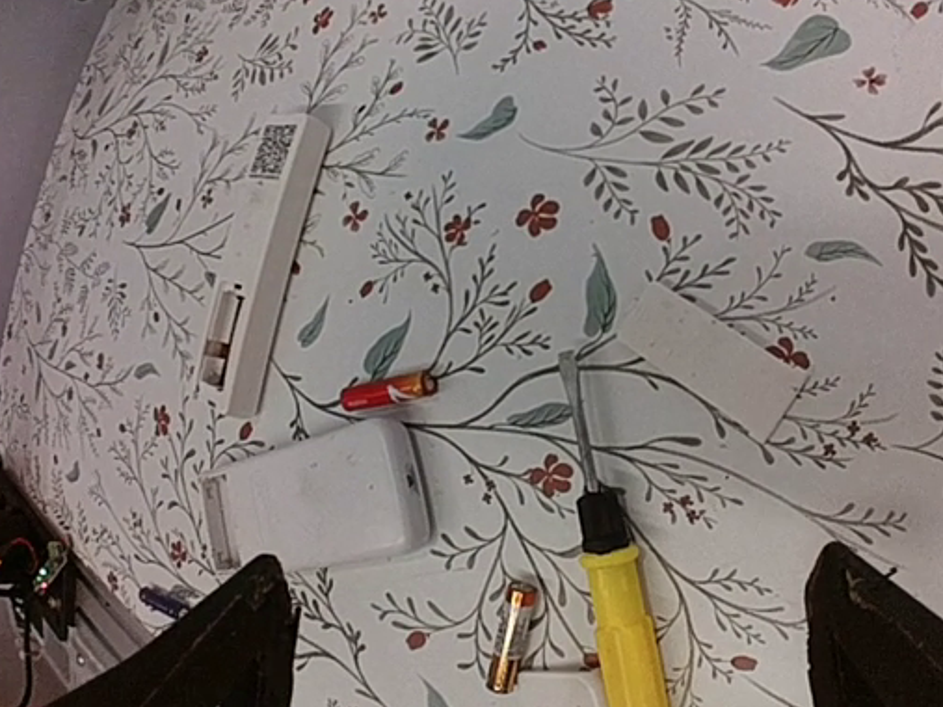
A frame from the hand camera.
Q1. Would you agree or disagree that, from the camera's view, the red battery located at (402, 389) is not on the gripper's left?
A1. disagree

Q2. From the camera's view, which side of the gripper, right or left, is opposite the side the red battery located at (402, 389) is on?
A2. right

